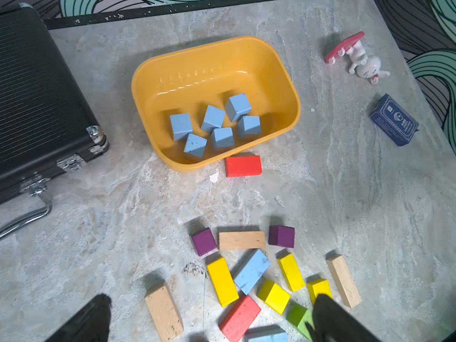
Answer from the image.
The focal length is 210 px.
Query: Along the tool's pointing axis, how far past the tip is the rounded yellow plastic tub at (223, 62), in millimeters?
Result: 353 mm in the pointing direction.
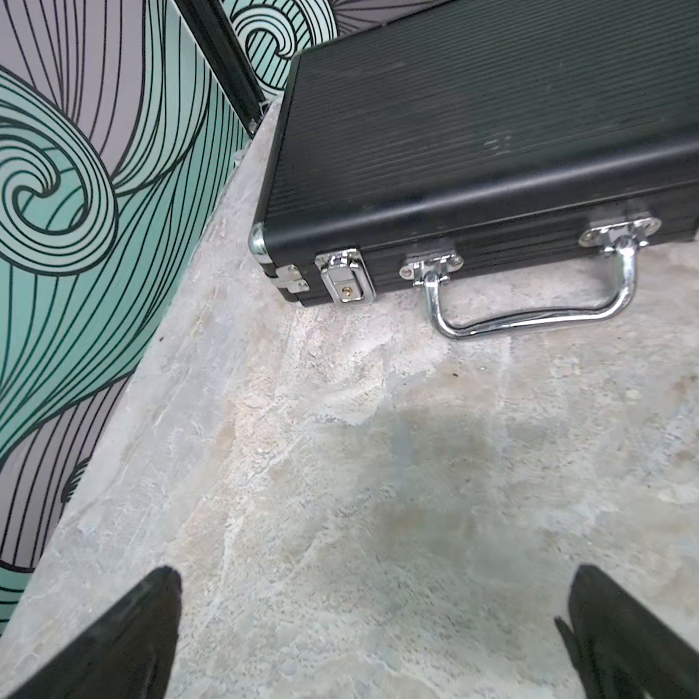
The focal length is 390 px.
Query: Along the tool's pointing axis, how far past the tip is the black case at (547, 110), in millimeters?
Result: 170 mm in the pointing direction.
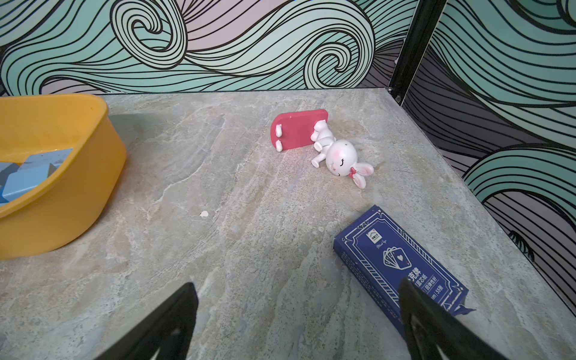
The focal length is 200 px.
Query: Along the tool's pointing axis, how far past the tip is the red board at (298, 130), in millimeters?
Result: 206 mm in the pointing direction.
